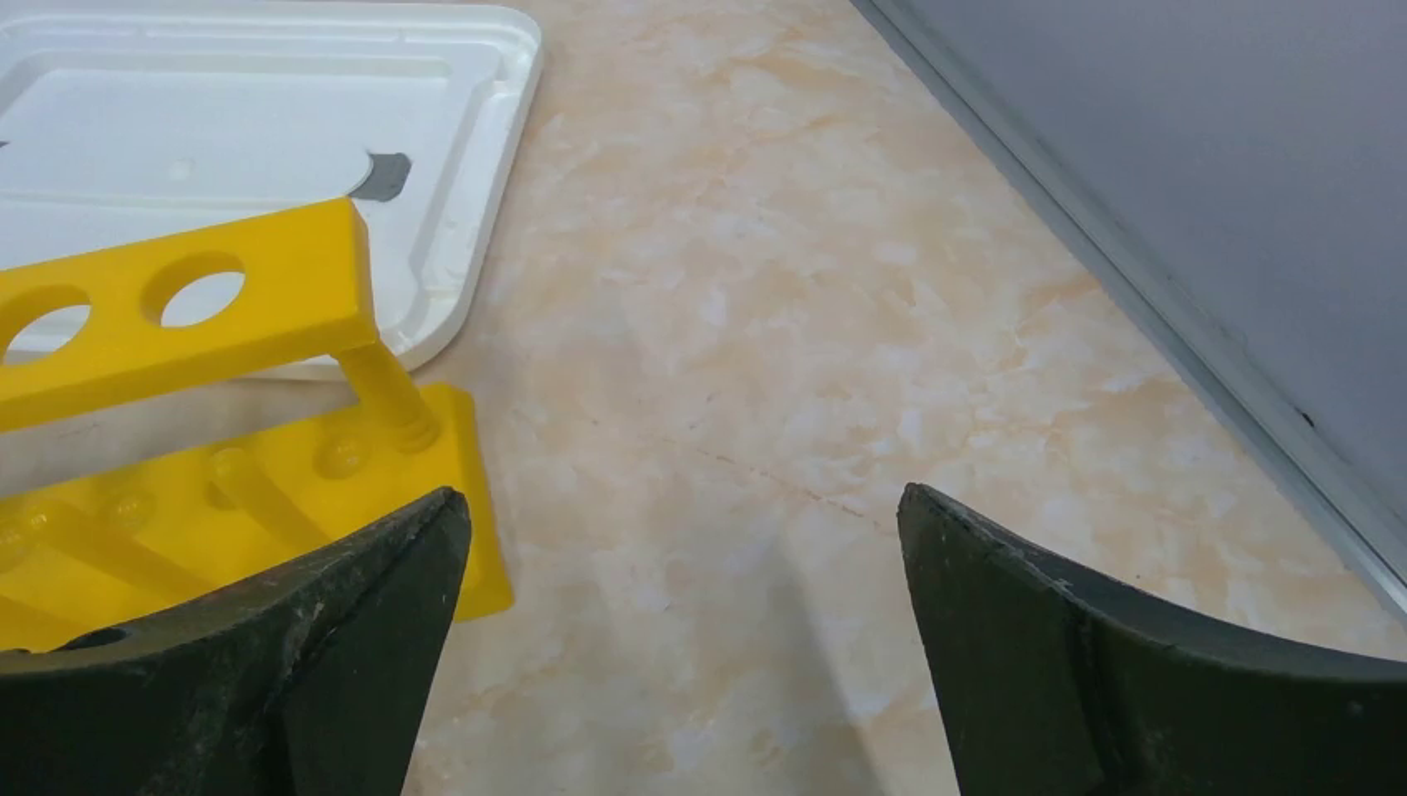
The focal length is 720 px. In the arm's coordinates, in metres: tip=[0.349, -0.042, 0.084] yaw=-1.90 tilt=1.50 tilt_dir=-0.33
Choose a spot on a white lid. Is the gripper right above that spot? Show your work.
White lid: at (198, 115)
Where the gripper would land: (696, 617)
Offset right in the picture ~ -0.230 m
Offset up in the picture ~ 0.232 m
Picture right, in the arm's axes = (cos(yaw), sin(yaw)) = (cos(-1.90), sin(-1.90)) = (-0.323, -0.946)
Picture up, in the arm's axes = (-sin(yaw), cos(yaw)) = (0.946, -0.323)
Move = offset right * picture right + offset up * picture up = -0.230 * (-0.323, -0.946) + 0.232 * (0.946, -0.323) = (0.294, 0.143) m
Goal = tip + move = (0.349, -0.042) + (0.294, 0.143) = (0.643, 0.101) m
Length of the move = sqrt(0.294**2 + 0.143**2) = 0.327 m
Lined up (within 0.02 m)? 0.327 >= 0.02, so no
